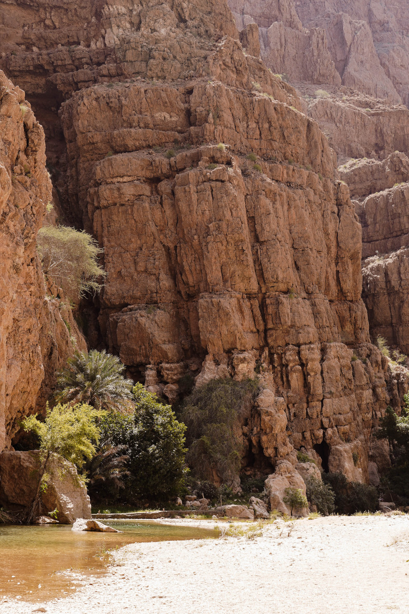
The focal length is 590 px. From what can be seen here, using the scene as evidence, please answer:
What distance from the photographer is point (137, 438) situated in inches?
1216

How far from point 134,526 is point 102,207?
3125 centimetres

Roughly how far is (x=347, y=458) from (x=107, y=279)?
74.8 feet

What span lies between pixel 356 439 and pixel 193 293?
17515 millimetres

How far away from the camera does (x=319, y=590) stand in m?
7.72

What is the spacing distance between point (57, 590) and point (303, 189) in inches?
1860

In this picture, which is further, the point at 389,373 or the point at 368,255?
the point at 368,255

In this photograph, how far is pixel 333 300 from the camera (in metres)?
53.2

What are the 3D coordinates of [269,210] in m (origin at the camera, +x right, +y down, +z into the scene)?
(5.21, -7.63, 47.18)

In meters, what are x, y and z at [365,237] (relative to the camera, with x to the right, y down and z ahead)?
(18.56, -7.99, 68.19)

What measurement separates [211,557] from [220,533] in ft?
21.0

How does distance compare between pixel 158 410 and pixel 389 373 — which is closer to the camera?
pixel 158 410

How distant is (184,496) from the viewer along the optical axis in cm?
3171

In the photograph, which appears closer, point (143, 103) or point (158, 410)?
point (158, 410)

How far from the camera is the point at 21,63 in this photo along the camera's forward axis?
54472 millimetres

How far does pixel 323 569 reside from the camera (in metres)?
9.13

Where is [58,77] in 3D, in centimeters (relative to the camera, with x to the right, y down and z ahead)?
(-1313, -2060, 5405)

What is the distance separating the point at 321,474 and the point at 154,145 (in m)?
29.2

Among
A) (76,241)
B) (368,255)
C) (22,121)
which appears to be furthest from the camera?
(368,255)

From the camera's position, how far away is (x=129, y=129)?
49.0m

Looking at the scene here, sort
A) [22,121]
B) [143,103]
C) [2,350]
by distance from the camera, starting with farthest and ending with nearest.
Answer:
[143,103] > [22,121] > [2,350]

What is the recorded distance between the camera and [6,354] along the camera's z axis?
83.0 ft

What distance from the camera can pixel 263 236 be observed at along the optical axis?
46821 millimetres
